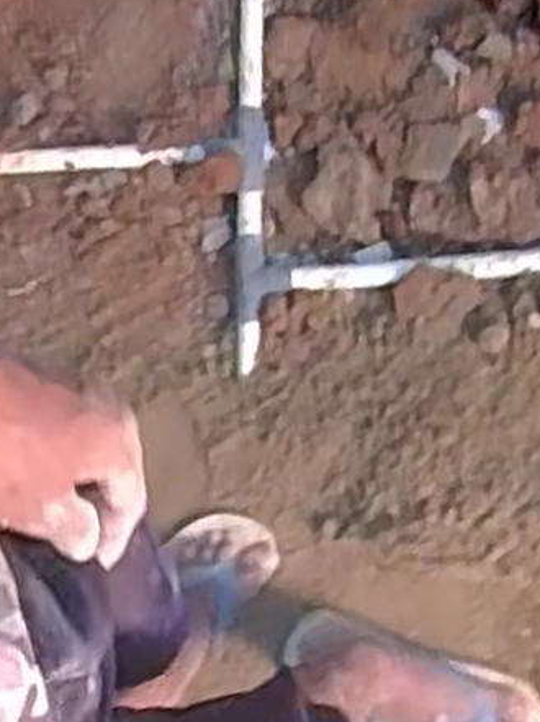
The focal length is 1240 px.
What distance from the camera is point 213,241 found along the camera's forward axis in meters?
1.442

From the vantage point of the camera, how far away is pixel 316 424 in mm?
1356

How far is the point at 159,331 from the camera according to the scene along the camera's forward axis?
55.71 inches

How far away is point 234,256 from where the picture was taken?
1.437m

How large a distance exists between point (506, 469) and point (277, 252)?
1.196 feet

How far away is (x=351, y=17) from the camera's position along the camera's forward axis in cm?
147.4

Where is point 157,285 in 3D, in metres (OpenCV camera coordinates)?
(-0.127, -0.087, 1.439)

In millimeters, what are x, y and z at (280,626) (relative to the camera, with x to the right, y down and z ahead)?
(13, 267, 1304)

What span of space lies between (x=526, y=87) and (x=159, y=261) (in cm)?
47.5

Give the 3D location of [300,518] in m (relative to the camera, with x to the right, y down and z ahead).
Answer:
(0.033, 0.164, 1.341)

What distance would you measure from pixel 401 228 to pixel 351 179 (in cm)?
8.4

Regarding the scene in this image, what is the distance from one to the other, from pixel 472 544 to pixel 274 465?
227 millimetres

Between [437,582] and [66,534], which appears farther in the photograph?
[437,582]

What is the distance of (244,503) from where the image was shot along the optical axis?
1.353 meters

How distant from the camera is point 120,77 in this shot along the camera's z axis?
4.920ft

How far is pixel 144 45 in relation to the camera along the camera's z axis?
149.8cm

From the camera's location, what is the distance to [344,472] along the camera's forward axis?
4.390ft

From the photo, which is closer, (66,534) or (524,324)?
(66,534)

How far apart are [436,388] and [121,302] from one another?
373 mm

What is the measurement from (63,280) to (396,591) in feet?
1.698

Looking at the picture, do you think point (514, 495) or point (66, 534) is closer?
point (66, 534)
